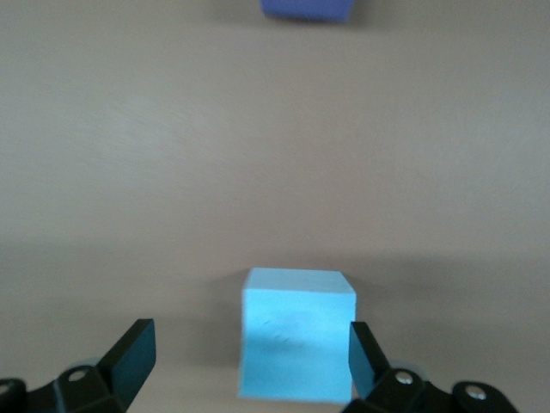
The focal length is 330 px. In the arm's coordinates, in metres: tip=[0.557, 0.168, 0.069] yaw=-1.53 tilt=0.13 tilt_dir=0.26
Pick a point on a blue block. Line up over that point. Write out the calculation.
Blue block: at (297, 331)
Going straight down, the gripper lands at: (256, 324)
Gap right in the image: about 0.021 m
Gap up in the image: about -0.004 m
Image right, in the arm's axes = (cos(yaw), sin(yaw)) = (cos(-1.53), sin(-1.53)) = (0.041, -0.999)
Image up, in the arm's axes = (-sin(yaw), cos(yaw)) = (0.999, 0.041)
Move = gap right * image right + gap up * image up = 0.021 * (0.041, -0.999) + (-0.004) * (0.999, 0.041) = (-0.003, -0.021) m
Goal = tip + move = (0.557, 0.168) + (-0.003, -0.021) = (0.554, 0.147) m
Length of the move = sqrt((-0.003)^2 + (-0.021)^2) = 0.021 m
Already lined up (within 0.02 m)? 0.021 >= 0.02, so no
